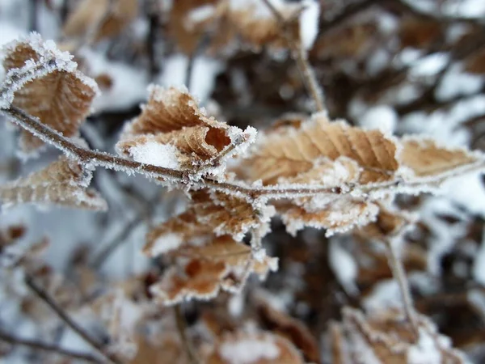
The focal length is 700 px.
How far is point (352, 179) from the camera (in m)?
0.25
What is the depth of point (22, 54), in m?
0.23
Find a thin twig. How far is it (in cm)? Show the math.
Pixel: (402, 283)
Endpoints: (387, 239), (417, 333)
Size in the image = √((417 - 387)² + (333 - 239)²) = 99 px
Real size ≈ 4.0 cm
Depth = focal length · real size / size in the image = 700 · 4.0 / 99 = 28.3 cm
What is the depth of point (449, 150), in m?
0.27
